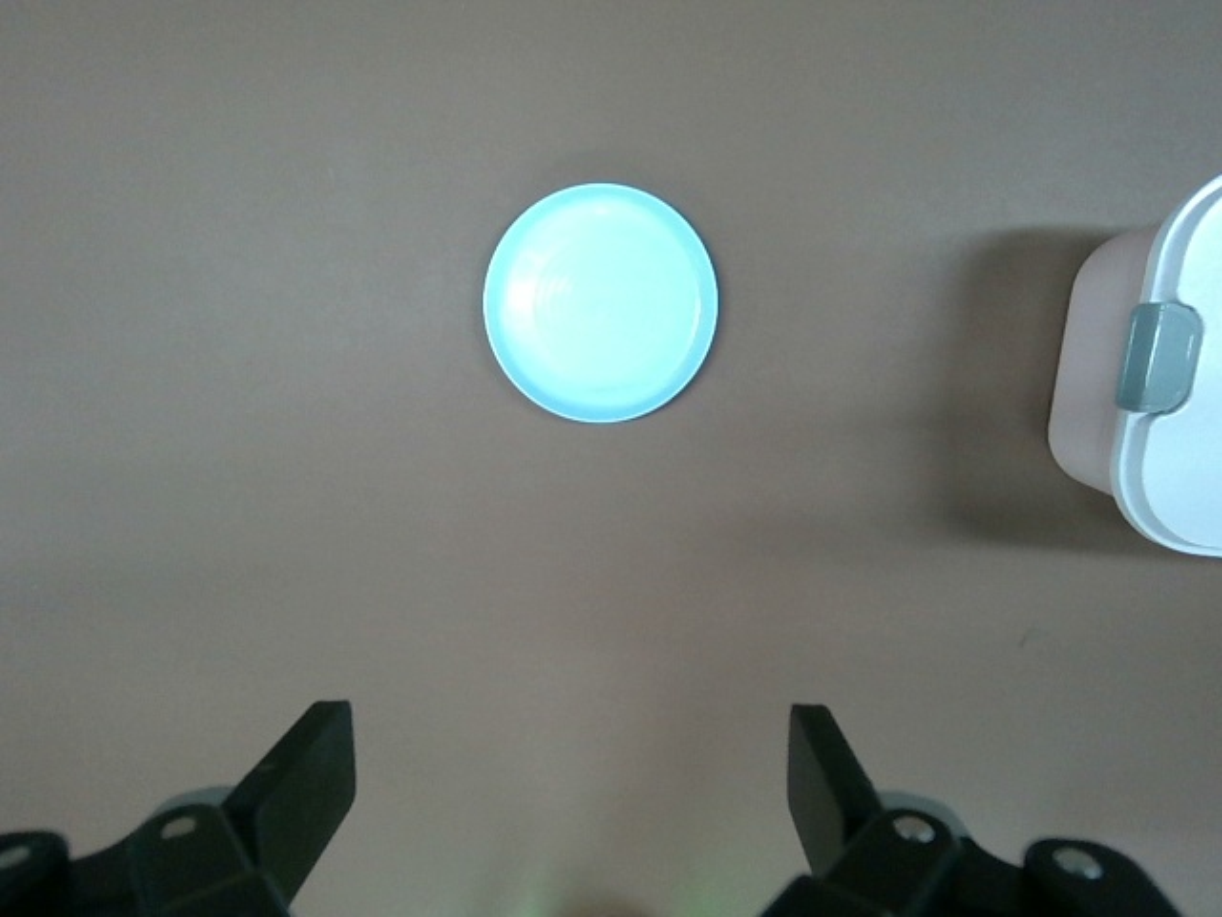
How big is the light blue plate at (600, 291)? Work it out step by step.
Real size ≈ 18.5 cm
Opposite edges: (600, 184), (600, 421)
Size in the image = 421 - 184 = 237 px
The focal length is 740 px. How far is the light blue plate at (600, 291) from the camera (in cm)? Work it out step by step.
Depth = focal length · real size / size in the image = 740 · 18.5 / 237 = 57.8 cm
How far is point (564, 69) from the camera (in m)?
0.573
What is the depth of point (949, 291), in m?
0.589
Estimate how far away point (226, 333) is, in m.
0.619
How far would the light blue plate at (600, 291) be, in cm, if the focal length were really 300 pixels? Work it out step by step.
Depth = focal length · real size / size in the image = 300 · 18.5 / 237 = 23.4 cm
